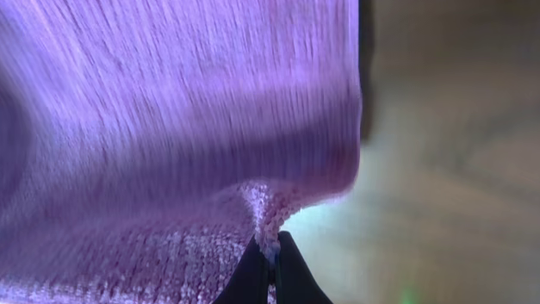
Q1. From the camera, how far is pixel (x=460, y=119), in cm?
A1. roughly 11.9 cm

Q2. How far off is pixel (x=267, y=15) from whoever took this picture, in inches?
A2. roughly 4.8 in

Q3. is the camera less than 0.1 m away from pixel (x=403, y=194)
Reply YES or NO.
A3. NO

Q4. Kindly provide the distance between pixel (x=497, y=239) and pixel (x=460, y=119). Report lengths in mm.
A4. roughly 70 mm

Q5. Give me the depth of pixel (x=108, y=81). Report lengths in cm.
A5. roughly 16.2 cm

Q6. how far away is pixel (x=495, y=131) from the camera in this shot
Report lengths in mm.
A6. roughly 117 mm

